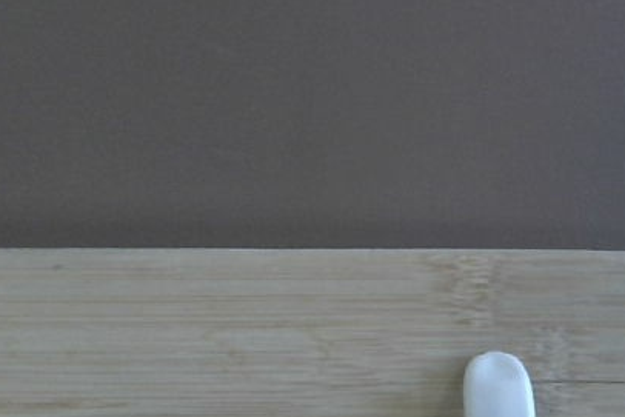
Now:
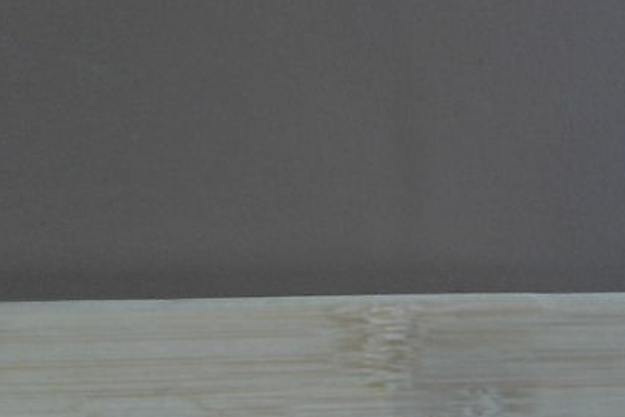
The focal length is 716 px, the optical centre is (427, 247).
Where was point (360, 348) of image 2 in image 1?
[450, 290]
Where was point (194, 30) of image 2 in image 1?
[306, 18]
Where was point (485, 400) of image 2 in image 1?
[555, 337]
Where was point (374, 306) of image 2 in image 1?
[462, 255]
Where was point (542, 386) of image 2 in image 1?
[603, 326]
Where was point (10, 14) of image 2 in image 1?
[146, 0]
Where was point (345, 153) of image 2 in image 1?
[432, 127]
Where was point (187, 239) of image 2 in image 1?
[295, 198]
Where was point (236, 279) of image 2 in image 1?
[336, 233]
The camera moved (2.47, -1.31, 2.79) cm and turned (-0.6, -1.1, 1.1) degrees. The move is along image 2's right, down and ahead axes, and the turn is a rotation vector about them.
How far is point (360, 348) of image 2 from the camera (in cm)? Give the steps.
Match in image 1: (450, 290)
Lens distortion: small
Without the rotation = (450, 290) rotated by (0.6, 1.1, -1.1) degrees = (465, 282)
Shift in x = 465 - 360 = 105 px
Pixels from centre = 465 - 427 = 38 px
Depth = (focal length × move right - pixels from centre × move ahead) / shift = (716 × 2.47 - 38 × 2.79) / 105 = (1768.52 - 106.02) / 105 = 1662.5 / 105 = 15.8 cm
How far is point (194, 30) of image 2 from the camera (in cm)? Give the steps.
Match in image 1: (306, 18)
Lens distortion: small
Without the rotation = (306, 18) rotated by (0.6, 1.1, -1.1) degrees = (315, 13)
Shift in x = 315 - 194 = 121 px
Pixels from centre = 315 - 427 = -112 px
Depth = (focal length × move right - pixels from centre × move ahead) / shift = (716 × 2.47 - (-112) × 2.79) / 121 = (1768.52 - (-312.48)) / 121 = 2081 / 121 = 17.2 cm
